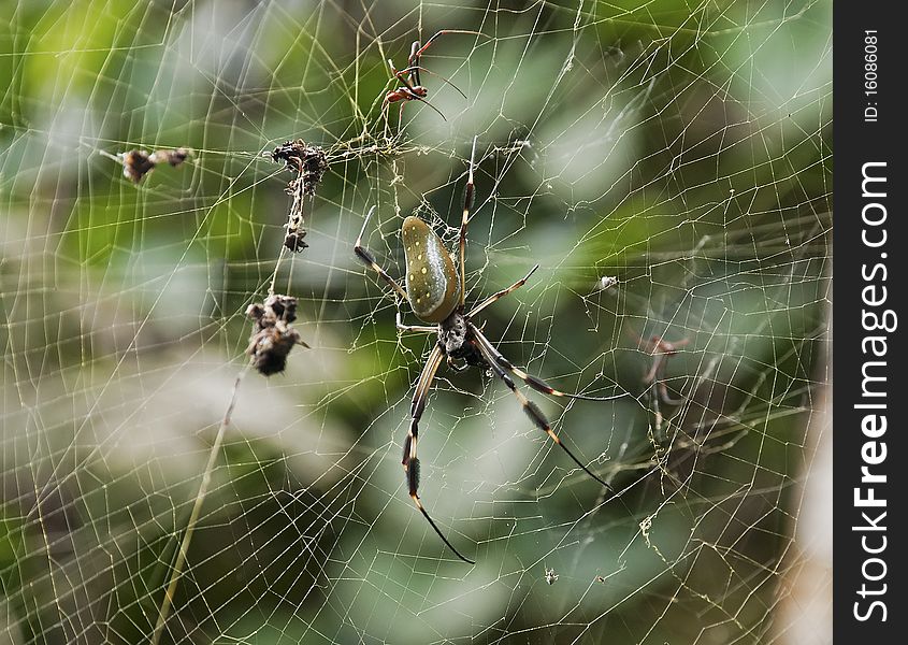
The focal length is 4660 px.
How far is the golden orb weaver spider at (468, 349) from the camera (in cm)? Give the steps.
Endpoints: (476, 138), (468, 562)
Real size ≈ 7.9 cm
Apparent size = √((476 − 468)² + (562 − 138)²) = 424 px
Depth = focal length × real size ÷ apparent size = 4660 × 7.9 ÷ 424 = 86.8 cm
